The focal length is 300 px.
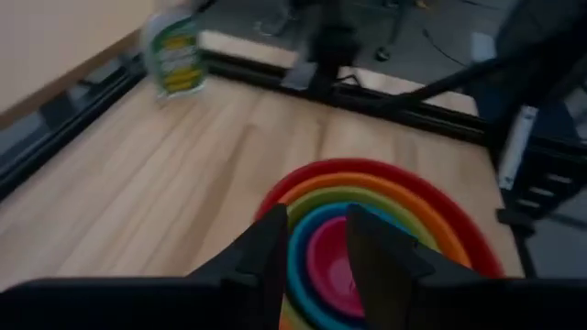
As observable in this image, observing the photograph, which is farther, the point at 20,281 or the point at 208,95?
the point at 208,95

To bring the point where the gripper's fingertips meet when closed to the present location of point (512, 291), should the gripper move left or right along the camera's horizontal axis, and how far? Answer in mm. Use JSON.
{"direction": "right", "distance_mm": 17}

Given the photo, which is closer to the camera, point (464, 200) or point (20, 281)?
point (20, 281)

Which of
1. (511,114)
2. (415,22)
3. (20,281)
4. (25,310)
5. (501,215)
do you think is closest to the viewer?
(25,310)

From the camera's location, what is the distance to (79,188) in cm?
42.4

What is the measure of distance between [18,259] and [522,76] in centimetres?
77.8

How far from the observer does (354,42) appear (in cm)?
54.4

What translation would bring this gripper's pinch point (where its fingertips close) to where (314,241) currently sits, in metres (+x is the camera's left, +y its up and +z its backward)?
(-0.011, -0.066, -0.231)

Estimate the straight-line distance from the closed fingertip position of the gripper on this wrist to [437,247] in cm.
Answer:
28.1

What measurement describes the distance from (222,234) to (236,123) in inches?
9.02

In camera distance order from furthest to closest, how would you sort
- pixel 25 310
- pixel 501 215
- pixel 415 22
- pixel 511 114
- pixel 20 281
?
pixel 415 22
pixel 511 114
pixel 501 215
pixel 20 281
pixel 25 310

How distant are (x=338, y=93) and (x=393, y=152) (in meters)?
0.169

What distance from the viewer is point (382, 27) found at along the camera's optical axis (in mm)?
2880

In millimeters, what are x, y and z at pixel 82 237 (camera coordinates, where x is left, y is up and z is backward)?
(275, -90, -378)

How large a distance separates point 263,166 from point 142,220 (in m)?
0.195

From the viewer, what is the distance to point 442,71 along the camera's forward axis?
2394mm

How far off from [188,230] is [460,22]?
352.9 cm

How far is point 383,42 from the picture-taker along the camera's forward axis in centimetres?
266.8

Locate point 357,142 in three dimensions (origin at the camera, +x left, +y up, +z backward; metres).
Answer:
(-0.115, 0.047, -0.557)

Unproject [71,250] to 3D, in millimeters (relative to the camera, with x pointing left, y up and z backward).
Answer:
(280, -103, -366)

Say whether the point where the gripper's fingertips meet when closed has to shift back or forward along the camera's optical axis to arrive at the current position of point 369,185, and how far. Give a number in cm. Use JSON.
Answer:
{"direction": "forward", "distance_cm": 25.9}

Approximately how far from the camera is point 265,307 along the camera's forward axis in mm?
64

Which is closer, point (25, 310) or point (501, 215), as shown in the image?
point (25, 310)

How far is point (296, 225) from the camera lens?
1.136 ft

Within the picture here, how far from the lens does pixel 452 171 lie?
536 mm

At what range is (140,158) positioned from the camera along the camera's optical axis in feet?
1.556

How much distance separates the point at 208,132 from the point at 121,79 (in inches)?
8.64
